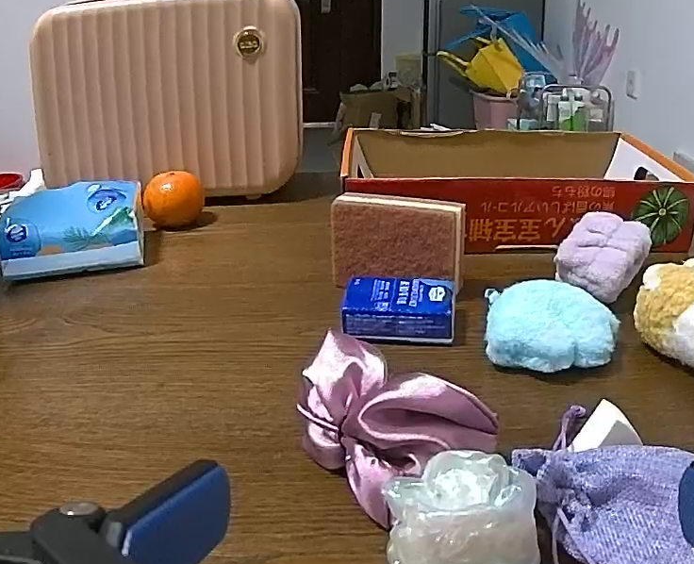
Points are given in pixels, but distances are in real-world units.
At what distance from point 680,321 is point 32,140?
9.929 ft

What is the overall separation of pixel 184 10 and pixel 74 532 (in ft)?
2.27

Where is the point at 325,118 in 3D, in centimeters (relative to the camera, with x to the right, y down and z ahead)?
(-17.2, -118.8, 506.9)

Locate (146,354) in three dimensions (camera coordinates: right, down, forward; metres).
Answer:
(-0.139, 0.048, 0.471)

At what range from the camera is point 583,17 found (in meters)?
2.48

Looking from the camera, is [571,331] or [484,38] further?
[484,38]

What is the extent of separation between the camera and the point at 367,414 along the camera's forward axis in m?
0.31

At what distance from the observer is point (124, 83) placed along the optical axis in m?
0.72

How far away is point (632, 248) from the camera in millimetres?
503

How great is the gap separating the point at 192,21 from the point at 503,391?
1.674ft

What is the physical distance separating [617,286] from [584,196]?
4.97 inches

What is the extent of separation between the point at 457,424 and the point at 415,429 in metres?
0.02

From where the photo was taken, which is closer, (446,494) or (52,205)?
(446,494)

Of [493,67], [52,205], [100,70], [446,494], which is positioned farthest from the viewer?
[493,67]

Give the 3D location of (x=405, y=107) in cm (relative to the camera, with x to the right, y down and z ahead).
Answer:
(36.0, -111.4, 442.5)

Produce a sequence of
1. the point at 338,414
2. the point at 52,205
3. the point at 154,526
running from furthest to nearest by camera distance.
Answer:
the point at 52,205, the point at 338,414, the point at 154,526

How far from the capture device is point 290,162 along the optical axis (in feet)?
2.50

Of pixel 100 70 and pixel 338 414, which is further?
pixel 100 70

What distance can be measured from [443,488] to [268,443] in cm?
14.5

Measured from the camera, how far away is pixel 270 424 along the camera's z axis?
0.39m

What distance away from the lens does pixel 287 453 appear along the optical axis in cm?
36.4

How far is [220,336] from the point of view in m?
0.49

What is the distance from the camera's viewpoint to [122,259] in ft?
1.99
